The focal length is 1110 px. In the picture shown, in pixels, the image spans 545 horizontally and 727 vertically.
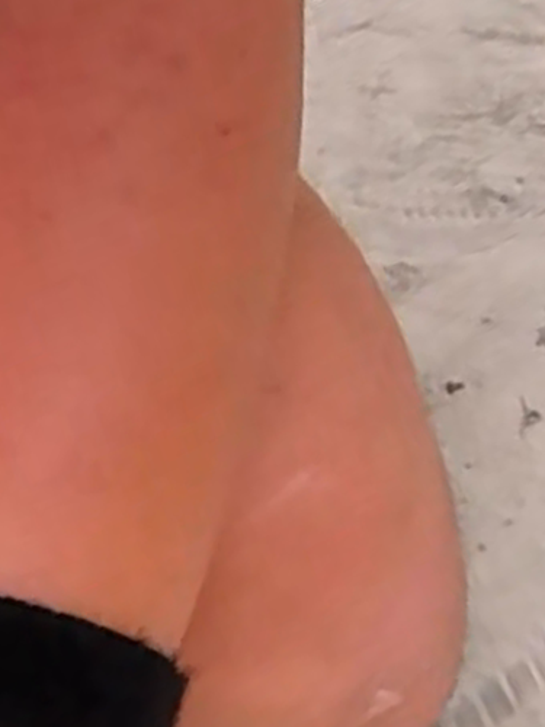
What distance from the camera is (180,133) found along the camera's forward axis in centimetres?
16.2

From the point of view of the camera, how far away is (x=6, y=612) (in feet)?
0.459

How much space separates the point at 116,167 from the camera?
6.09 inches

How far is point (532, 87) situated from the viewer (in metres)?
0.996

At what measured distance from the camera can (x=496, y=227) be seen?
0.934 meters

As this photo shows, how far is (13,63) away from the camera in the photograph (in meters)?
0.155

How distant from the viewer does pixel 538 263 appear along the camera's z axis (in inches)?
35.68

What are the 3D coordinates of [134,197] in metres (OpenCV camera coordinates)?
(-0.019, -0.023, 0.156)

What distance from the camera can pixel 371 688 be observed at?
0.262 metres

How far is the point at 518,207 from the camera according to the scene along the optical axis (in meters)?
0.929
